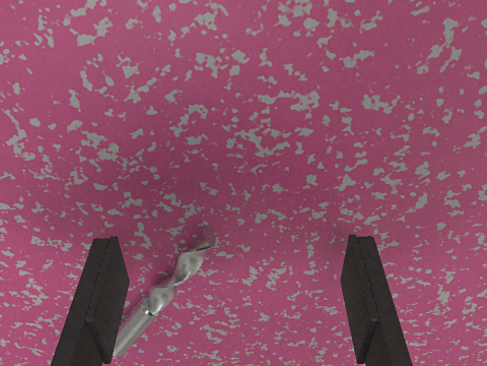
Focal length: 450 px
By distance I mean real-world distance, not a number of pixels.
what is distance between the point at (x=391, y=52) and the point at (x=405, y=17) That's roughly 0.3 inches.
Which one is less deep in the scene, the point at (x=391, y=52) or the point at (x=208, y=365)? The point at (x=391, y=52) is nearer.
Can you tell how far the point at (x=91, y=118) is from the camera? Close to 4.8 inches.
